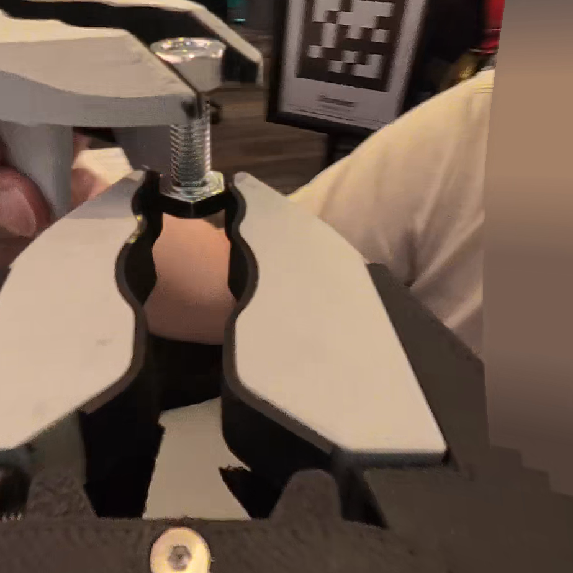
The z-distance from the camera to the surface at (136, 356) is 0.08 m.
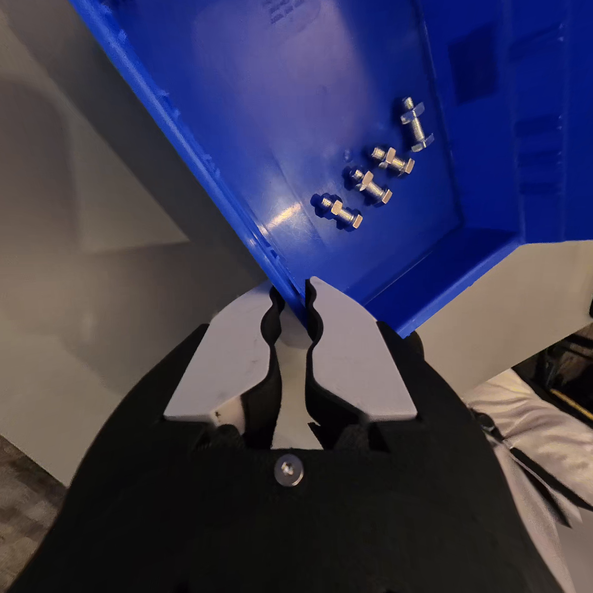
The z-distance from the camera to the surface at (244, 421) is 0.07 m.
